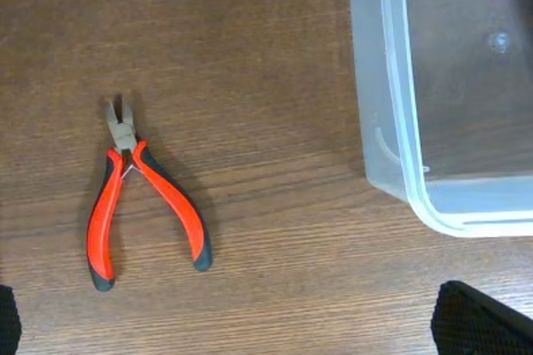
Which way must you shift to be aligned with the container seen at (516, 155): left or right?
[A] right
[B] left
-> A
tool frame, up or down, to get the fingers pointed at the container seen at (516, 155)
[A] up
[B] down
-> B
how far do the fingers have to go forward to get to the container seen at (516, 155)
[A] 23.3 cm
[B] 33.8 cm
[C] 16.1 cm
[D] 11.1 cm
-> C
